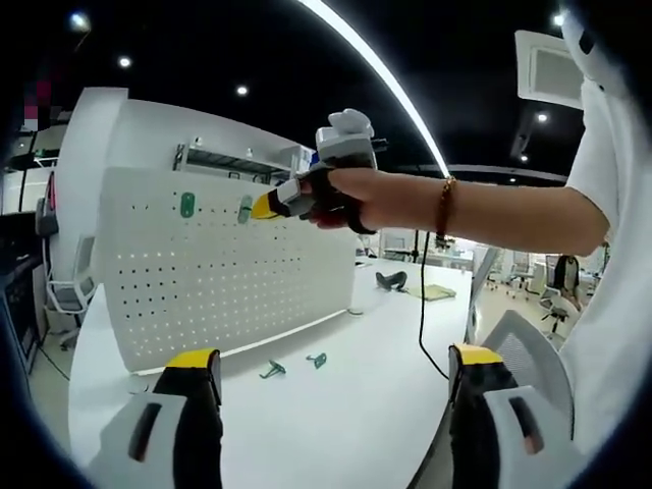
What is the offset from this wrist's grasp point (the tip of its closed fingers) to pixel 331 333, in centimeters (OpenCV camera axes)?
(0.3, 18.3, 44.4)

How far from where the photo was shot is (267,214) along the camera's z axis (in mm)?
274

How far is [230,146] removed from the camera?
2.594 m

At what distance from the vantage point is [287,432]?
0.728 ft

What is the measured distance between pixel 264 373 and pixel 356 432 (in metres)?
0.215

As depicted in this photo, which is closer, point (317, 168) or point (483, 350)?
point (483, 350)

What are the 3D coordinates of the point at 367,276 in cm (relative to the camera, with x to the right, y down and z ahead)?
(22.8, 17.1, 135.4)

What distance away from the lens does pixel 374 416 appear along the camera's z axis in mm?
266

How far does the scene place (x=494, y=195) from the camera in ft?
0.508

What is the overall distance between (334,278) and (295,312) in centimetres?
17.7

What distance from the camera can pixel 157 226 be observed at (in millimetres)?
270

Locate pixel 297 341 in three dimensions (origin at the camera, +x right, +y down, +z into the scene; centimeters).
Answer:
(-8.4, 23.2, 50.5)

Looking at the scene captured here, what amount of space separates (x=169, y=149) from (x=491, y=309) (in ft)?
17.532

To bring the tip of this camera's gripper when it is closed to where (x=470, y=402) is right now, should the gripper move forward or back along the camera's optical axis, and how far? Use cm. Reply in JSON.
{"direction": "back", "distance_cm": 7.5}

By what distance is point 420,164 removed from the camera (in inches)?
198.53

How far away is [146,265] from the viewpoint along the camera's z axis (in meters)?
0.258

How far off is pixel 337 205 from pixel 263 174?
10.562 ft

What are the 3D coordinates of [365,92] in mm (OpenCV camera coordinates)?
(477, -2216, 2418)

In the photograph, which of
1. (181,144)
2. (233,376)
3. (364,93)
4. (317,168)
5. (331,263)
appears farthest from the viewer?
(364,93)

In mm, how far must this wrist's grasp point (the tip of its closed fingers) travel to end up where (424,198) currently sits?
145

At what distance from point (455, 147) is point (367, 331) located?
4.629 m

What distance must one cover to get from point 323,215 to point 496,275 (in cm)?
596.6

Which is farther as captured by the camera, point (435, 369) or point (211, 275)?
point (435, 369)

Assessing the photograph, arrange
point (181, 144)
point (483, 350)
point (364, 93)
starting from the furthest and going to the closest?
point (364, 93), point (181, 144), point (483, 350)

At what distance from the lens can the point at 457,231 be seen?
0.180 m

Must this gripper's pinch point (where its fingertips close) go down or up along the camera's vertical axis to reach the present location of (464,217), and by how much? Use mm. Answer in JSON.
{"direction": "up", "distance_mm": 80}

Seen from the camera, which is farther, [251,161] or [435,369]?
[251,161]
